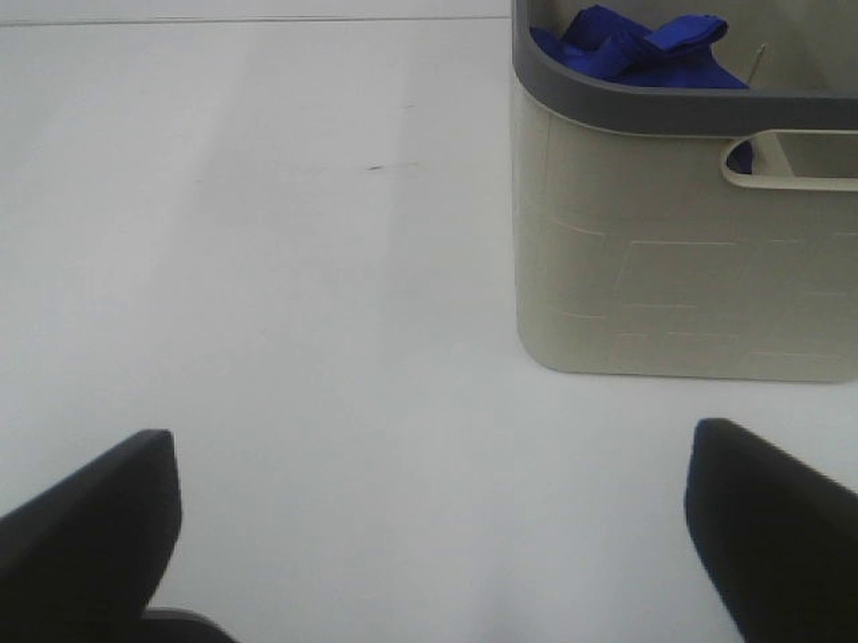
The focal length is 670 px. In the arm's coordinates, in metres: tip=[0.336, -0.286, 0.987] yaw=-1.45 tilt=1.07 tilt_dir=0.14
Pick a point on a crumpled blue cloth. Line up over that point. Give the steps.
Crumpled blue cloth: pixel (644, 51)
Spot straight below the gripper: below the image
Error right in the image ≈ 0.150 m
Error up in the image ≈ 0.369 m
Image right, in the arm's axes = (cos(yaw), sin(yaw)) = (cos(-1.45), sin(-1.45)) = (0.121, -0.993)
Image up, in the arm's axes = (-sin(yaw), cos(yaw)) = (0.993, 0.121)
Move = error right × image right + error up × image up = 0.150 × (0.121, -0.993) + 0.369 × (0.993, 0.121) = (0.385, -0.104) m
Goal = tip + move = (0.336, -0.286) + (0.385, -0.104) = (0.721, -0.390) m
Distance to move = √(0.385² + (-0.104)²) = 0.399 m
Lined up already (within 0.02 m)? 0.399 ≥ 0.02, so no
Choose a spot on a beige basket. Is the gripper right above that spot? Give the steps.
Beige basket: pixel (684, 256)
Spot straight below the gripper: below the image
Error right in the image ≈ 0.123 m
Error up in the image ≈ 0.167 m
Image right, in the arm's axes = (cos(yaw), sin(yaw)) = (cos(-1.45), sin(-1.45)) = (0.121, -0.993)
Image up, in the arm's axes = (-sin(yaw), cos(yaw)) = (0.993, 0.121)
Move = error right × image right + error up × image up = 0.123 × (0.121, -0.993) + 0.167 × (0.993, 0.121) = (0.181, -0.102) m
Goal = tip + move = (0.336, -0.286) + (0.181, -0.102) = (0.517, -0.388) m
Distance to move = √(0.181² + (-0.102)²) = 0.208 m
Lined up (within 0.02 m)? 0.208 ≥ 0.02, so no
